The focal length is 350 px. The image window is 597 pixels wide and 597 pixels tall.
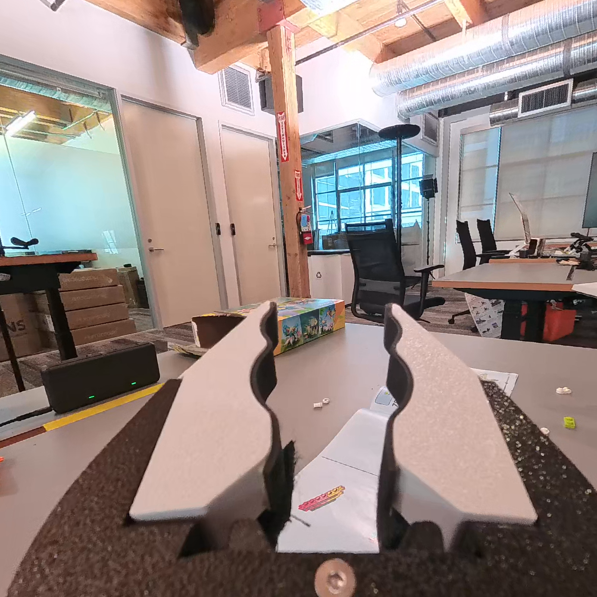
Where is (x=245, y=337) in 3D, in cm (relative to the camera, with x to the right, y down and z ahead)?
(-1.6, 1.4, 11.1)

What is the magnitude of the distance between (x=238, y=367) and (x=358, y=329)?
670 millimetres

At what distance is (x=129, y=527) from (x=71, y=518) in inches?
0.42

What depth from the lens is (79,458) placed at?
0.33 meters

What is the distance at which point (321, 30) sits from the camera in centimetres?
424.8

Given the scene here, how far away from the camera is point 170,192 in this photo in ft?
14.37

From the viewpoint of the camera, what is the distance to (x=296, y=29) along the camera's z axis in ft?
12.40

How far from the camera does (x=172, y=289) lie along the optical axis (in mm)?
4402

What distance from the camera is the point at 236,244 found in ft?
16.53

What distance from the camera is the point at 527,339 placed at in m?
2.43

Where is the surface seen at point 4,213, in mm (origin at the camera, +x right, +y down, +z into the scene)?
(-2419, -651, 3296)

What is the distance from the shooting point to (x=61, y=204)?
11.851 ft

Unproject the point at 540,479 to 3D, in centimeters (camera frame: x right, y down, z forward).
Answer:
(4.8, 3.6, 5.9)

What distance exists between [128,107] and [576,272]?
4309mm

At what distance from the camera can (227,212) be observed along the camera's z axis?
4.90 metres

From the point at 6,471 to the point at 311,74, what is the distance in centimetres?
582.7
